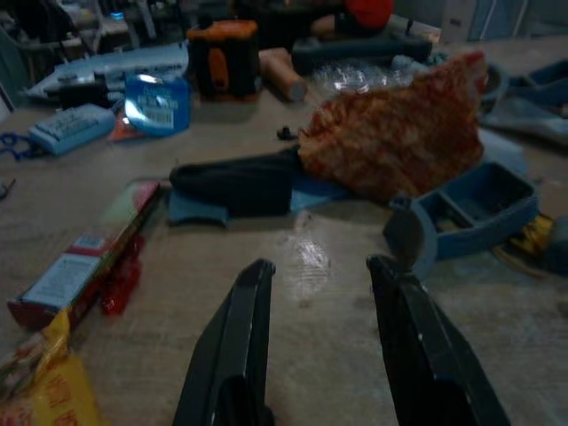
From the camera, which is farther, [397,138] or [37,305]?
[397,138]

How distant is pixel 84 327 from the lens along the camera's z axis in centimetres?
22.5

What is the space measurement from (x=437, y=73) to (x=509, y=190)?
0.334 feet

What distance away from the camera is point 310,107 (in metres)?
0.46

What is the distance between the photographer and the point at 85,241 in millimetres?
247

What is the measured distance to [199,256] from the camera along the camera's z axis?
26.9 centimetres

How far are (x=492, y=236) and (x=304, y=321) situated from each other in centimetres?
13.8

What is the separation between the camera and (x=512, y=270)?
24.3cm

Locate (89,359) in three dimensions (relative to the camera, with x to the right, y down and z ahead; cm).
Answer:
(-11.4, 8.3, 20.8)

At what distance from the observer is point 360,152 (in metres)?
0.29

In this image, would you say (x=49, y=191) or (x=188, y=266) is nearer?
(x=188, y=266)

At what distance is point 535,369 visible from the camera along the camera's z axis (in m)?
0.19

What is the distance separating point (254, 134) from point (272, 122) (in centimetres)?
3.5

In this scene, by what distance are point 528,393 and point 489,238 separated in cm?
9.9

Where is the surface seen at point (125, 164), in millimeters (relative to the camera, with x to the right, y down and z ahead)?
(-174, -52, 385)

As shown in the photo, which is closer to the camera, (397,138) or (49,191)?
(397,138)

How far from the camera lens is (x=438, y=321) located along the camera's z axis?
7.6 centimetres
